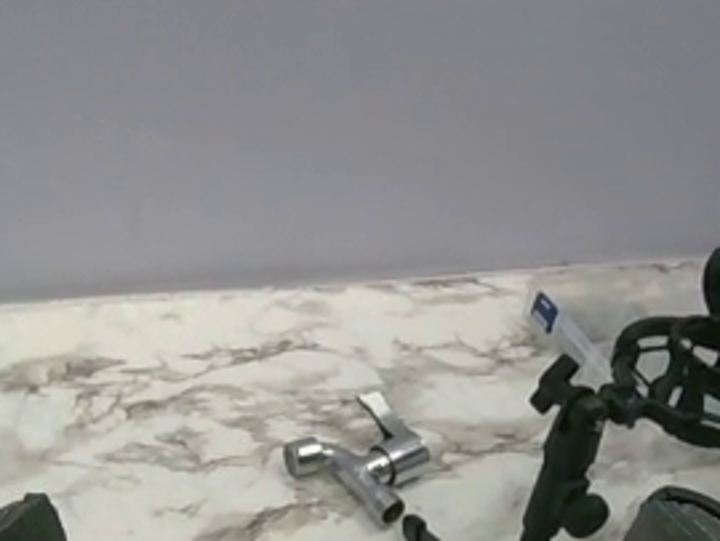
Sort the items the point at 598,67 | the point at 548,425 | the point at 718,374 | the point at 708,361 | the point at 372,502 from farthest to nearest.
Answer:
the point at 598,67 → the point at 548,425 → the point at 372,502 → the point at 708,361 → the point at 718,374

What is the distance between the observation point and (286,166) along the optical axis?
0.795m

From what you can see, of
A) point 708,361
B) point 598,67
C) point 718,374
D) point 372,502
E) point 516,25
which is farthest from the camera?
point 598,67

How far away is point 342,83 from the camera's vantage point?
776 millimetres

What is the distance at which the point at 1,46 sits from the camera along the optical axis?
0.667 m

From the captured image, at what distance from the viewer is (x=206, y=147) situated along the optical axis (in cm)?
76.1

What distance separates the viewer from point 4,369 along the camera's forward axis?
27.25 inches

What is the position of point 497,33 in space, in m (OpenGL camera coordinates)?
(0.103, 0.175, -0.803)

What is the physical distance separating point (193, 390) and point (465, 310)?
0.255 m

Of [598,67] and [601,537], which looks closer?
[601,537]

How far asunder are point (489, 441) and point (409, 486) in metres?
0.082

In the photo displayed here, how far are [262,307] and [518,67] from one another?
10.69 inches

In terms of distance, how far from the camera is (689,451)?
0.744m

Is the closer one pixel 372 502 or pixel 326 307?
pixel 372 502

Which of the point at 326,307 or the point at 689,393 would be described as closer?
the point at 689,393

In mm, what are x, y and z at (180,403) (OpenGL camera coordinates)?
(-119, -89, -693)

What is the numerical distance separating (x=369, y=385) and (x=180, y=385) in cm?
13.4

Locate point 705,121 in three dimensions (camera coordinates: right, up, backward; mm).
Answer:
(308, 131, -941)

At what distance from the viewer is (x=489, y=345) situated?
2.693 feet

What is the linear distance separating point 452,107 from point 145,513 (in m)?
0.399

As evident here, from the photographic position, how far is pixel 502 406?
0.754 metres

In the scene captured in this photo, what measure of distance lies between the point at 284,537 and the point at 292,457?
61 millimetres

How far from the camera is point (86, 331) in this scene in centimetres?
74.3
